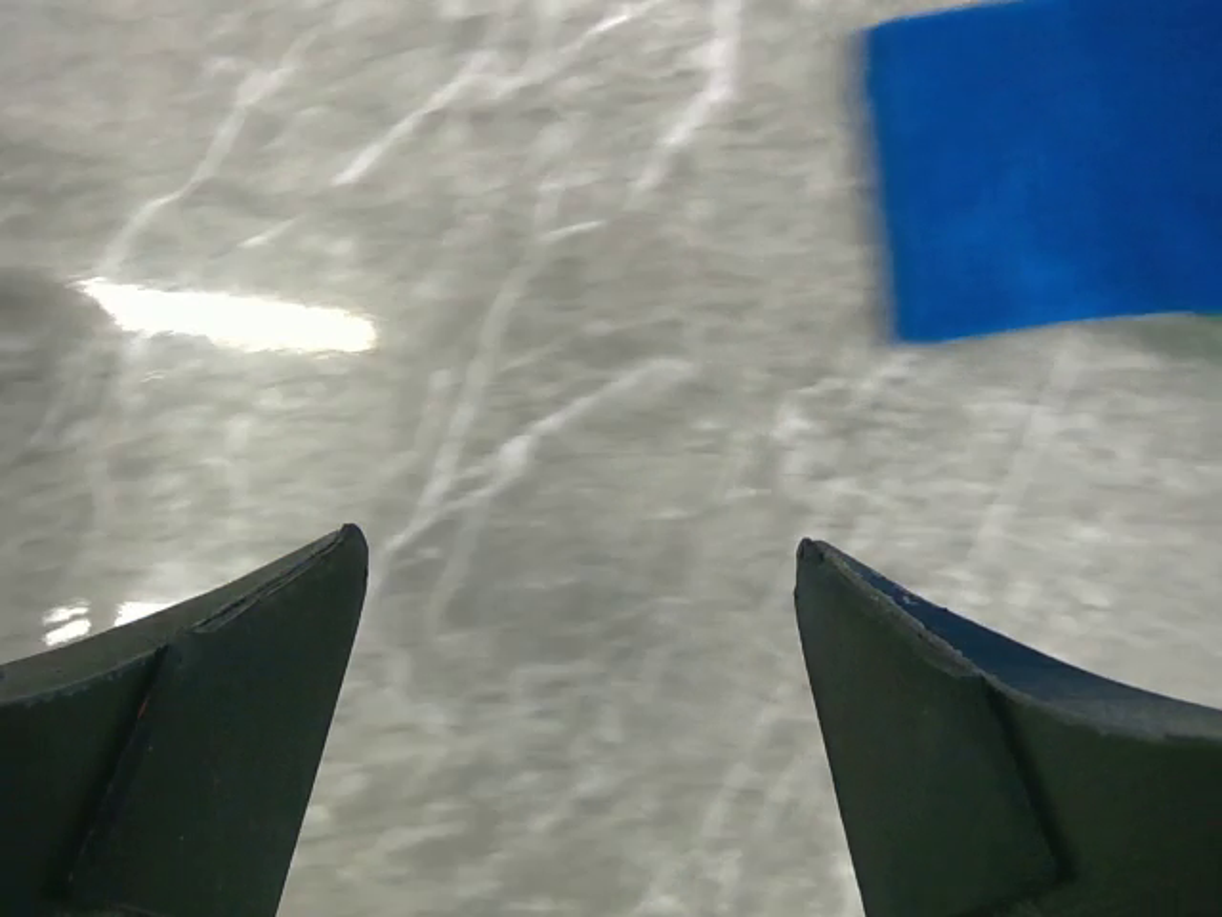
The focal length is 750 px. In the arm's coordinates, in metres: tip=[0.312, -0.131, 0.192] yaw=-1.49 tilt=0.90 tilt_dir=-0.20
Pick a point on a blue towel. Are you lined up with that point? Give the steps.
Blue towel: pixel (1051, 128)
Where the gripper would land if it went straight down: (457, 493)
Gap right in the image ≈ 0.295 m
Gap up in the image ≈ 0.187 m
Image right, in the arm's axes = (cos(yaw), sin(yaw)) = (cos(-1.49), sin(-1.49)) = (0.081, -0.997)
Image up, in the arm's axes = (-sin(yaw), cos(yaw)) = (0.997, 0.081)
Move = gap right · image right + gap up · image up = 0.295 · (0.081, -0.997) + 0.187 · (0.997, 0.081) = (0.210, -0.279) m
New position = tip + move = (0.312, -0.131) + (0.210, -0.279) = (0.522, -0.410) m
Length of the move = √(0.210² + (-0.279)²) = 0.349 m
Lined up (within 0.02 m)? 0.349 ≥ 0.02, so no
